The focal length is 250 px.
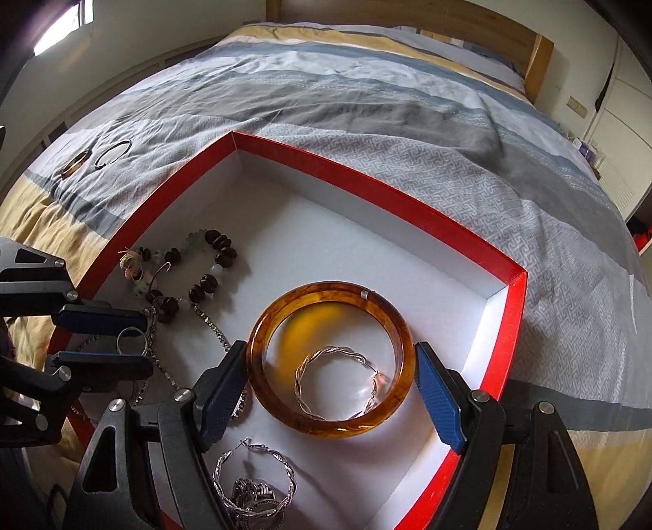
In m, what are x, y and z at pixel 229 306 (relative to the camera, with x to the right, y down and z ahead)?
(-0.055, 0.015, 0.128)

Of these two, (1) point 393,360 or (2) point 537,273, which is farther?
(2) point 537,273

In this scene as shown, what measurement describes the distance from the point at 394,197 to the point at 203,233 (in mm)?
118

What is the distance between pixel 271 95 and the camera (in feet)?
0.951

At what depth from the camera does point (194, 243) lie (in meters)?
0.143

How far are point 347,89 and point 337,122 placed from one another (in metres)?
0.145

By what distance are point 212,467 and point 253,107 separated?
14.28 inches

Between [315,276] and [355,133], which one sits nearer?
[315,276]

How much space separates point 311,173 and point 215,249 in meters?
0.075

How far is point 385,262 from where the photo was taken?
0.141 meters

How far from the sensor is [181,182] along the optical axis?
0.434ft

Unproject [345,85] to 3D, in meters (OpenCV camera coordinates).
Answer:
(0.023, -0.318, 0.324)

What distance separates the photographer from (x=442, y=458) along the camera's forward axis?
0.079 metres

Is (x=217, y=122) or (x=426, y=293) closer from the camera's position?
(x=426, y=293)

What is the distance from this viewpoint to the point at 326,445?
96 mm

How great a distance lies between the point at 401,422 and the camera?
102 millimetres

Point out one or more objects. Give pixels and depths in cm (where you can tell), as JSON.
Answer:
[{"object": "amber bangle", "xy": [326, 363]}, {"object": "wooden headboard", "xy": [448, 20]}, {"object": "twisted silver bracelet", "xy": [338, 383]}, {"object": "striped duvet", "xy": [367, 102], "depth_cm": 27.1}]

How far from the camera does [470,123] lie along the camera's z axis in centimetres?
26.7
